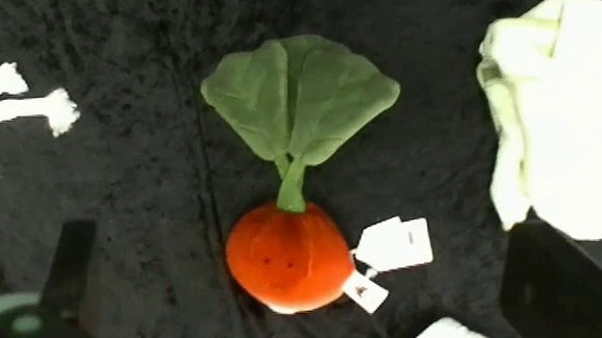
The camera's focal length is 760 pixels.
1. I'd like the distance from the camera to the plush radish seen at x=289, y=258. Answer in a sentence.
That's 50.0 cm.
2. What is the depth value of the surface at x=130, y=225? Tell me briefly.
Close to 54.9 cm.
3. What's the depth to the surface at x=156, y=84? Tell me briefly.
Roughly 53.0 cm from the viewpoint.
